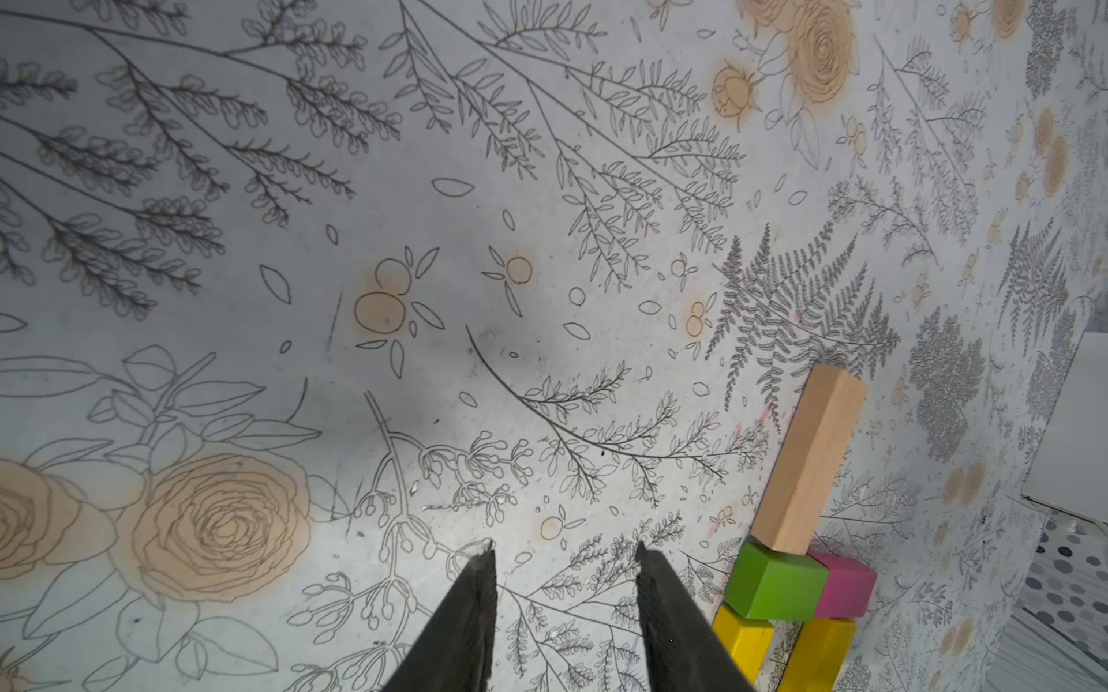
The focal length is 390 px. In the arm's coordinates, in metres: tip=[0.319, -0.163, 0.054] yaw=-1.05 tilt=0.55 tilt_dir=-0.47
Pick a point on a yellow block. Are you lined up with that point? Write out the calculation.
Yellow block: pixel (825, 640)
Going straight down, the gripper lands at: (502, 486)
Gap right in the picture ≈ 0.195 m
Gap up in the picture ≈ -0.137 m
Picture right, in the arm's axes = (cos(yaw), sin(yaw)) = (cos(-1.05), sin(-1.05)) = (0.498, -0.867)
Picture up, in the arm's axes = (-sin(yaw), cos(yaw)) = (0.867, 0.498)
Move = gap right × picture right + gap up × picture up = 0.195 × (0.498, -0.867) + (-0.137) × (0.867, 0.498) = (-0.022, -0.237) m
New position = tip + move = (0.319, -0.163) + (-0.022, -0.237) = (0.297, -0.400) m
Length of the move = √((-0.022)² + (-0.237)²) = 0.238 m
Lined up (within 0.02 m)? 0.238 ≥ 0.02, so no
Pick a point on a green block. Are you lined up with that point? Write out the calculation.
Green block: pixel (775, 585)
Going straight down, the gripper lands at: (502, 486)
Gap right in the picture ≈ 0.132 m
Gap up in the picture ≈ -0.075 m
Picture right, in the arm's axes = (cos(yaw), sin(yaw)) = (cos(-1.05), sin(-1.05)) = (0.498, -0.867)
Picture up, in the arm's axes = (-sin(yaw), cos(yaw)) = (0.867, 0.498)
Move = gap right × picture right + gap up × picture up = 0.132 × (0.498, -0.867) + (-0.075) × (0.867, 0.498) = (0.001, -0.152) m
New position = tip + move = (0.319, -0.163) + (0.001, -0.152) = (0.320, -0.315) m
Length of the move = √(0.001² + (-0.152)²) = 0.152 m
Lined up (within 0.02 m)? 0.152 ≥ 0.02, so no
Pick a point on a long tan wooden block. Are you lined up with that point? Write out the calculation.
Long tan wooden block: pixel (828, 409)
Going straight down, the gripper lands at: (502, 486)
Gap right in the picture ≈ 0.157 m
Gap up in the picture ≈ 0.006 m
Picture right, in the arm's axes = (cos(yaw), sin(yaw)) = (cos(-1.05), sin(-1.05)) = (0.498, -0.867)
Picture up, in the arm's axes = (-sin(yaw), cos(yaw)) = (0.867, 0.498)
Move = gap right × picture right + gap up × picture up = 0.157 × (0.498, -0.867) + 0.006 × (0.867, 0.498) = (0.083, -0.133) m
New position = tip + move = (0.319, -0.163) + (0.083, -0.133) = (0.402, -0.296) m
Length of the move = √(0.083² + (-0.133)²) = 0.157 m
Lined up (within 0.02 m)? 0.157 ≥ 0.02, so no
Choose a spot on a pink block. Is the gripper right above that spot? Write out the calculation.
Pink block: pixel (852, 580)
Going straight down, the gripper lands at: (502, 486)
Gap right in the picture ≈ 0.207 m
Gap up in the picture ≈ -0.101 m
Picture right, in the arm's axes = (cos(yaw), sin(yaw)) = (cos(-1.05), sin(-1.05)) = (0.498, -0.867)
Picture up, in the arm's axes = (-sin(yaw), cos(yaw)) = (0.867, 0.498)
Move = gap right × picture right + gap up × picture up = 0.207 × (0.498, -0.867) + (-0.101) × (0.867, 0.498) = (0.016, -0.230) m
New position = tip + move = (0.319, -0.163) + (0.016, -0.230) = (0.335, -0.393) m
Length of the move = √(0.016² + (-0.230)²) = 0.231 m
Lined up (within 0.02 m)? 0.231 ≥ 0.02, so no
